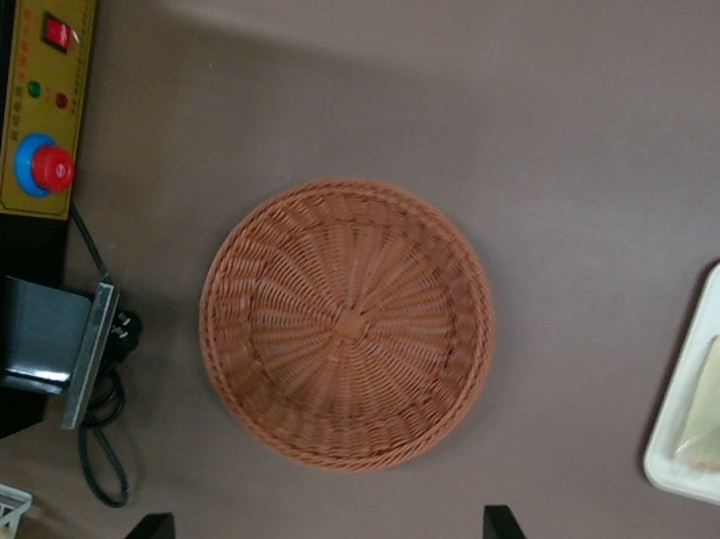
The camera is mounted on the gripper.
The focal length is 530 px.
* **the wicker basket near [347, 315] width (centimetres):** 29.2
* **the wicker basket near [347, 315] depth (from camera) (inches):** 22.2
